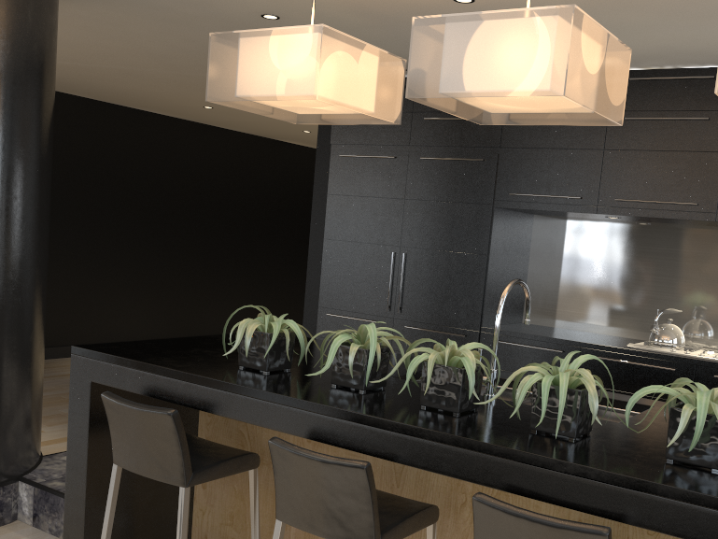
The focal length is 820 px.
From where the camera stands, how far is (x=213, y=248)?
1050 cm

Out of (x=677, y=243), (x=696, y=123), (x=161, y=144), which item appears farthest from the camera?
(x=161, y=144)

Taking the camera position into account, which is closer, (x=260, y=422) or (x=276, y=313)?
(x=260, y=422)

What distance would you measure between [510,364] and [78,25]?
3.54 m

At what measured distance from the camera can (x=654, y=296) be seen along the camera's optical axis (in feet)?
18.5

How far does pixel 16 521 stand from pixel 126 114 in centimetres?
597

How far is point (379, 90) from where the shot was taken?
3214 millimetres

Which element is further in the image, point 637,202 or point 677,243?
point 677,243

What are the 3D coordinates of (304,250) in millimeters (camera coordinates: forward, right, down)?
(12003, -780, -262)

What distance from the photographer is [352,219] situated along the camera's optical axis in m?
6.27

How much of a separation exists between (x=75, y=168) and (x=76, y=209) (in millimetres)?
423

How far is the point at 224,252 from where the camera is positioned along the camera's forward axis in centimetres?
1067

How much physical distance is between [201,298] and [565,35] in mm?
8474

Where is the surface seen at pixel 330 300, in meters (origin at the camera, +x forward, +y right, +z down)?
(6.38, -0.22, 0.24)

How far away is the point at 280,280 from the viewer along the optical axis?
38.1ft

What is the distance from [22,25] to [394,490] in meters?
2.75

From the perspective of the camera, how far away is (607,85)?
2.68m

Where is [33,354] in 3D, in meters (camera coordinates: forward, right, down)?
(4.23, -1.66, 0.44)

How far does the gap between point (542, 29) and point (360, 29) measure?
2483mm

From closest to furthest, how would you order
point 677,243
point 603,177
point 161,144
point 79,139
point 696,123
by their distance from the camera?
point 696,123, point 603,177, point 677,243, point 79,139, point 161,144

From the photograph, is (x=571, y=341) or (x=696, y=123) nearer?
(x=696, y=123)

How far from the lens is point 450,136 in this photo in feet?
19.0

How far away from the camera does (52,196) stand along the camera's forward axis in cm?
859
